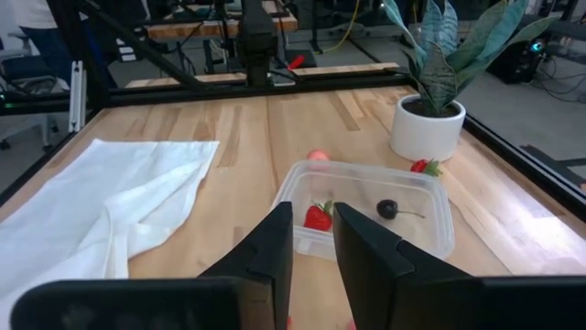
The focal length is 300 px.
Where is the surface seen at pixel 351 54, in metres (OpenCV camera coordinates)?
(0.785, -1.444, 3.913)

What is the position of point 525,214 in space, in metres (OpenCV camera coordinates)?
(0.284, 0.060, 0.359)

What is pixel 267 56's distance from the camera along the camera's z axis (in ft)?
2.184

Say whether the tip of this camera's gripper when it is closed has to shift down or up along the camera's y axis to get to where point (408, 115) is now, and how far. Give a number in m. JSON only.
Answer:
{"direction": "up", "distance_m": 0.090}

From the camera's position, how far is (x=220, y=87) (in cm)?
69.9

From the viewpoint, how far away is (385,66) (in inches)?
31.88

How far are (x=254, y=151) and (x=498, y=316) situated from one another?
0.474 m

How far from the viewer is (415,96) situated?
1.594ft

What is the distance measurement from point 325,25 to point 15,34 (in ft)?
12.271

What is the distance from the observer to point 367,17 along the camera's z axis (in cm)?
477.3

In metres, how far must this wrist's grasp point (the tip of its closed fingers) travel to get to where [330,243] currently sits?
0.180

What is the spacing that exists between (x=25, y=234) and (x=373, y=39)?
5.136 metres

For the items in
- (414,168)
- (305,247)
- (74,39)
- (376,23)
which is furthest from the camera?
(376,23)

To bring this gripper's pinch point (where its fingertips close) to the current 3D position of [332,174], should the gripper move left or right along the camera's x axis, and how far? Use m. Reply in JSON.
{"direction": "right", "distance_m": 0.041}

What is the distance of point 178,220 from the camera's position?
1.196ft

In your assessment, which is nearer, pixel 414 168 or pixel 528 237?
pixel 528 237

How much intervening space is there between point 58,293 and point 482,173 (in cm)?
49.7

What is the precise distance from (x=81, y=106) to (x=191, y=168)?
347 millimetres

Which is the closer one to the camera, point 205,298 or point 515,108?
point 205,298

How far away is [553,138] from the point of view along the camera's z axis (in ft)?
7.623

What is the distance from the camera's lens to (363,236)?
3.10 inches

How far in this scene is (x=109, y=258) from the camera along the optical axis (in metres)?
0.305

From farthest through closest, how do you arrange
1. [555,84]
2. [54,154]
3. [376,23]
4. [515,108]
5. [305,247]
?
1. [376,23]
2. [555,84]
3. [515,108]
4. [54,154]
5. [305,247]

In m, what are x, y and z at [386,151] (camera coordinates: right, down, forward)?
(0.156, -0.021, 0.488)

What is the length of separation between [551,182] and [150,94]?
75.2cm

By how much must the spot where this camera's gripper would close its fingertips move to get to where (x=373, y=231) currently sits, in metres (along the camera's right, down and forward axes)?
(0.012, 0.000, -0.028)

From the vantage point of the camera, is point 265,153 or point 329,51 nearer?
point 265,153
